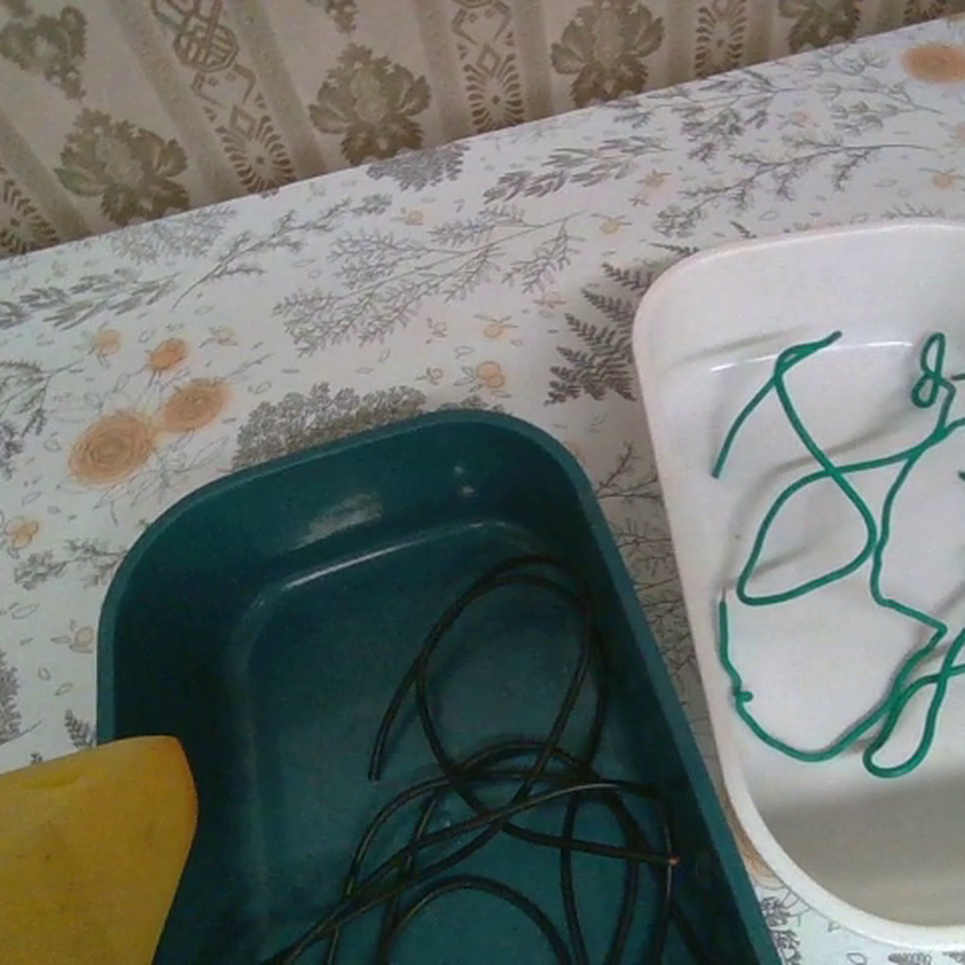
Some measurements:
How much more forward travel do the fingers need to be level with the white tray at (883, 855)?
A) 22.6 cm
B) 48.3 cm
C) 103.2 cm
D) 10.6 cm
D
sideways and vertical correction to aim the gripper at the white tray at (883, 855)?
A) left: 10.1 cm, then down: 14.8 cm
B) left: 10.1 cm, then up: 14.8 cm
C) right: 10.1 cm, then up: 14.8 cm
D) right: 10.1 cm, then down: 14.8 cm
D
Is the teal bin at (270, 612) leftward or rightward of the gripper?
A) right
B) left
B
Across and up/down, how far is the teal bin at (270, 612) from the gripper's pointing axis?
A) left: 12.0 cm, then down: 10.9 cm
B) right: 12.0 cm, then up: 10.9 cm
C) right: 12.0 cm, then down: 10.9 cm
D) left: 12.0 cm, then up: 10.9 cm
A
